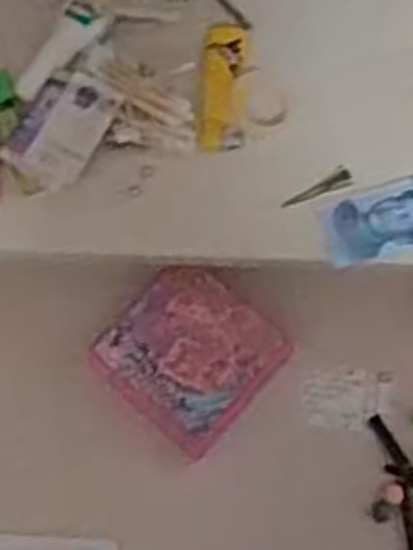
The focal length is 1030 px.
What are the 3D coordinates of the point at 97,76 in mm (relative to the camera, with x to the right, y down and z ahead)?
(-63, -115, 591)

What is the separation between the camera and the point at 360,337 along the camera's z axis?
71.8 cm

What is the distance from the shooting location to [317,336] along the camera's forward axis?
2.355 ft

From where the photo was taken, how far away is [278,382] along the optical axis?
2.220 feet

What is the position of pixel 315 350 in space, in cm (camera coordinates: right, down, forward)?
(7.5, 5.2, 71.4)

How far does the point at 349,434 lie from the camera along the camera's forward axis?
0.662 meters

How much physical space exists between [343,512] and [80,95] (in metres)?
0.303

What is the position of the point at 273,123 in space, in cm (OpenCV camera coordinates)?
(3.8, -8.8, 59.5)

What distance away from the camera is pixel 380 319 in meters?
0.723

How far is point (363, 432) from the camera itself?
0.661 meters

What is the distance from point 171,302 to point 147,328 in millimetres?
22

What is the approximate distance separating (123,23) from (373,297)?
261 millimetres

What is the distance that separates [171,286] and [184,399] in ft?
0.239

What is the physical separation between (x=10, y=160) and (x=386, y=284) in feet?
0.939

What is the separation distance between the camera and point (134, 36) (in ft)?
2.036

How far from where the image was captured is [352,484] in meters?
0.655

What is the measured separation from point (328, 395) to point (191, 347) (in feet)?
0.322

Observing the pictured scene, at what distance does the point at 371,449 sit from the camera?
65.8 centimetres
